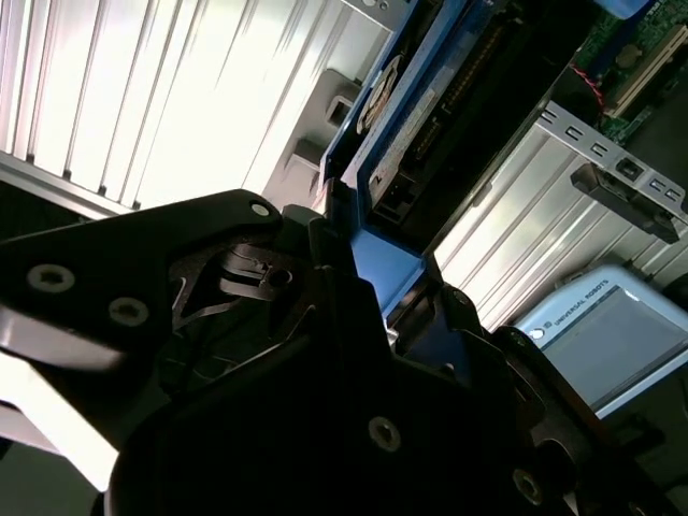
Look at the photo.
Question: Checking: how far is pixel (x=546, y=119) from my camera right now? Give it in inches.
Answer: 10.5 inches

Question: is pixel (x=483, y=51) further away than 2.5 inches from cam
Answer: Yes

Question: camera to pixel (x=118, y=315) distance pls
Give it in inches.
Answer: 2.6 inches

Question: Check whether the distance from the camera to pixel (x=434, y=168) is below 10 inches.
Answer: Yes

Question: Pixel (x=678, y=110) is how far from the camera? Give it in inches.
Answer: 15.4 inches

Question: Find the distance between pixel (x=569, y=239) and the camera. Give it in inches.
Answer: 20.1 inches

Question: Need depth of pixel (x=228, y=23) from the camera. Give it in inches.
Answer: 15.6 inches

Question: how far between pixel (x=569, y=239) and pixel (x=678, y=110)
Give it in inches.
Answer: 6.7 inches

